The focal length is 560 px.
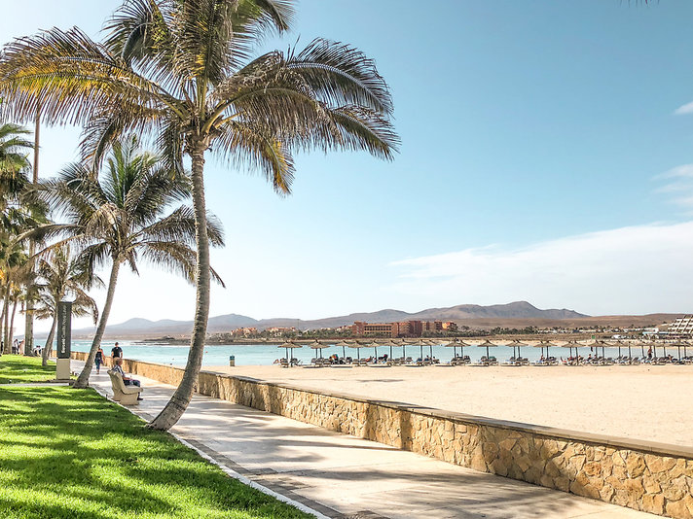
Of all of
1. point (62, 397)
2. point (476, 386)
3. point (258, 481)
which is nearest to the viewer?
point (258, 481)

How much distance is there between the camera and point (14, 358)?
36.8 m

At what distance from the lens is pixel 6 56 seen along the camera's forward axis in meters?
8.10

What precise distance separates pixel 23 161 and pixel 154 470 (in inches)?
637

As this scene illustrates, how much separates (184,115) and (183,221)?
6.46 metres

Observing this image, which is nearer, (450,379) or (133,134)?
(133,134)

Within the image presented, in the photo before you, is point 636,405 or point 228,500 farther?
point 636,405

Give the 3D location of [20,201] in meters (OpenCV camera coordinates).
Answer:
(-10.00, -1.78, 16.99)

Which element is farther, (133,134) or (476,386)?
(476,386)

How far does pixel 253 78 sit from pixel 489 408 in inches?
445

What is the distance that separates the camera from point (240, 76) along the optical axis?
9.18 metres

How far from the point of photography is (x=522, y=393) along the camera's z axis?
21.2m

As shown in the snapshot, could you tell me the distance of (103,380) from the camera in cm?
2265

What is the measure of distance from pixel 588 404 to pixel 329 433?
10.8 m

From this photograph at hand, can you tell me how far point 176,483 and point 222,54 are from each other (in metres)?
6.50

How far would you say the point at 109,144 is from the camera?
10.5m

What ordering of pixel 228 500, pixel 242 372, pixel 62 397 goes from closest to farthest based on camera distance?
pixel 228 500, pixel 62 397, pixel 242 372

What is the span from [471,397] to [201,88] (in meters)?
14.1

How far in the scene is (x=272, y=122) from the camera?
9.11m

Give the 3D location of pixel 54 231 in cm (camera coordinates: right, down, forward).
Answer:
(-865, -82, 1643)

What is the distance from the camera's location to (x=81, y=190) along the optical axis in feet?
55.9

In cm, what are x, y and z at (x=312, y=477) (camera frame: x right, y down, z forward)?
(-38, 250, 636)

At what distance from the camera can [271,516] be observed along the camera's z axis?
14.7 feet
